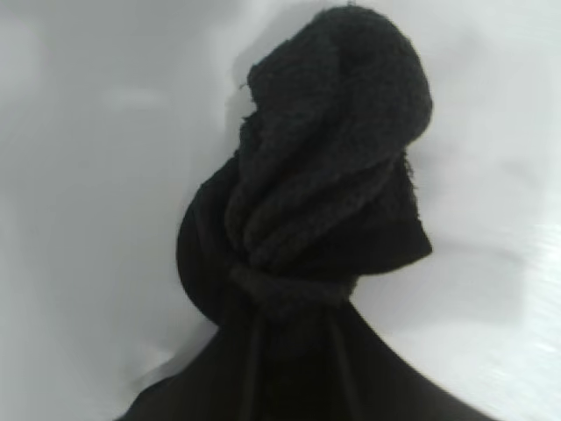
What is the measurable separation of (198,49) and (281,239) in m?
0.07

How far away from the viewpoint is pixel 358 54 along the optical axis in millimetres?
109

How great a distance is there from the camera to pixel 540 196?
12.8 cm

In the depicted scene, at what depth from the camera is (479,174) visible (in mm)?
130

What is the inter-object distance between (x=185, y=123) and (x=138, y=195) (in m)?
0.03

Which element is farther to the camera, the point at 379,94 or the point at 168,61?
the point at 168,61

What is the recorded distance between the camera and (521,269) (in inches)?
5.22

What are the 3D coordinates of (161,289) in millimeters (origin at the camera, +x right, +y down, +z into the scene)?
(-41, 30, 151)

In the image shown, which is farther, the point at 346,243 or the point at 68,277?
the point at 68,277

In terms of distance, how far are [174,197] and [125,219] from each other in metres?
0.02

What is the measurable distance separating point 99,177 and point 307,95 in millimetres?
79

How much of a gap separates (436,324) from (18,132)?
5.84 inches

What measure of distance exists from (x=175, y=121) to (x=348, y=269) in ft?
0.24

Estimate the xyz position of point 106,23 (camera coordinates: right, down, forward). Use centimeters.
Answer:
(-5.5, -5.5, 14.1)

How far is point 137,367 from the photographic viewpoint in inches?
6.19

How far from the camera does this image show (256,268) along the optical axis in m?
0.11

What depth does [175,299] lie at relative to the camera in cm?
15.1

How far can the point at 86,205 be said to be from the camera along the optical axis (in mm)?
151

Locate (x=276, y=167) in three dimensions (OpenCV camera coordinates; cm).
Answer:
(-0.2, -0.8, 11.2)

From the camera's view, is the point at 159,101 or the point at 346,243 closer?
the point at 346,243

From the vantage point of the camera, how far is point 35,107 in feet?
0.49
